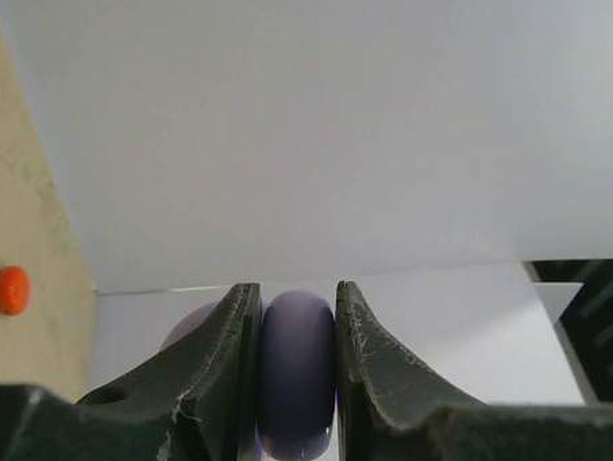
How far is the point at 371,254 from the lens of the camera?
1081 millimetres

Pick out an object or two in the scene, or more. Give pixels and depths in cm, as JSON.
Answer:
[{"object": "round lavender charging case", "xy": [295, 377], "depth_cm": 12.1}]

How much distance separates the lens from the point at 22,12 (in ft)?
1.857

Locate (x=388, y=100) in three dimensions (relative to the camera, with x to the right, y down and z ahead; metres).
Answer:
(0.120, -0.189, 0.755)

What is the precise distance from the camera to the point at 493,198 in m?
0.993

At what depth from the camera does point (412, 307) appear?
110.3 centimetres

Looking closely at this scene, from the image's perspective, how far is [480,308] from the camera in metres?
1.124

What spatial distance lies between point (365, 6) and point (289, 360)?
594 mm

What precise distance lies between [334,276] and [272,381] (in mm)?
1006

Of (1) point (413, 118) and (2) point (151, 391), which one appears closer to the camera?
(2) point (151, 391)

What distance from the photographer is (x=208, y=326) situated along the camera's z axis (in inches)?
4.16

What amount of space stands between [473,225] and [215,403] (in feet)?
3.437

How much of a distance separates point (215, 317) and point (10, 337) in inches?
20.91

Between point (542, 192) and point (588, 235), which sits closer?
point (542, 192)

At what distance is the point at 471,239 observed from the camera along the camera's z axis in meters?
1.103

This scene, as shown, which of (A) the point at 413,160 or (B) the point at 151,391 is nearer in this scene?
(B) the point at 151,391

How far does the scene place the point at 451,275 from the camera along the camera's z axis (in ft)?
3.838

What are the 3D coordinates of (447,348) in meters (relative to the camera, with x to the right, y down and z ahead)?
(0.283, 0.234, 1.053)
